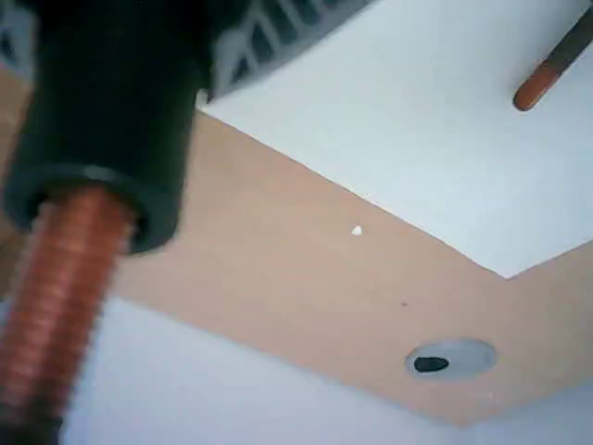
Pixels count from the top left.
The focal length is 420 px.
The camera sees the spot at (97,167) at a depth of 0.057 m.
